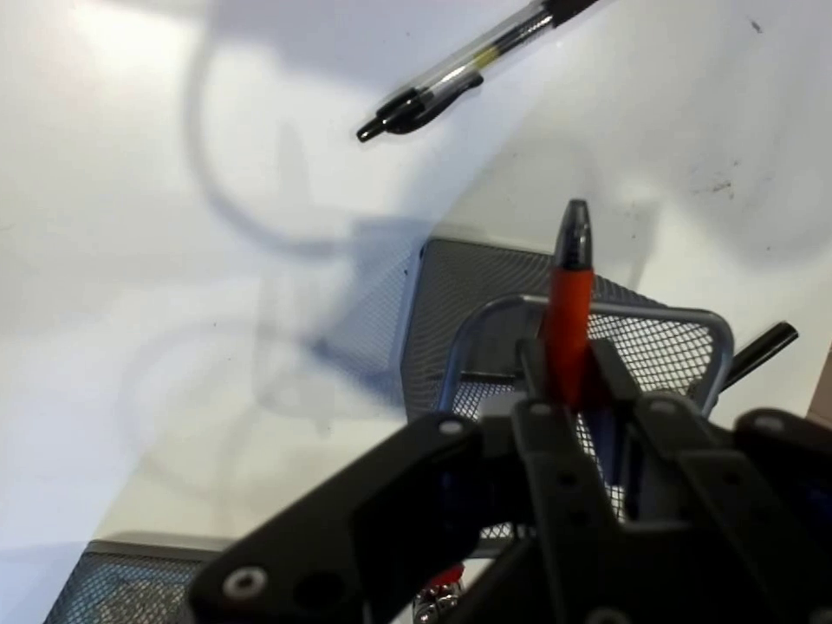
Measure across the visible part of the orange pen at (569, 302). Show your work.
Actual size: about 1.0 cm
Edges: (549, 300), (590, 305)
Apparent size = sqrt((590 - 549)^2 + (305 - 300)^2) = 41 px
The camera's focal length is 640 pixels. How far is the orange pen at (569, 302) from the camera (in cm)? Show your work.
Depth = focal length * actual size / apparent size = 640 * 1.0 / 41 = 15.6 cm
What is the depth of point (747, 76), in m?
0.287
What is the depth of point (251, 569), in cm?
8.6
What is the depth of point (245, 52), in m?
0.236
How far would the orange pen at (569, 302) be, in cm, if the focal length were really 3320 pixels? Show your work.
Depth = focal length * actual size / apparent size = 3320 * 1.0 / 41 = 81.0 cm
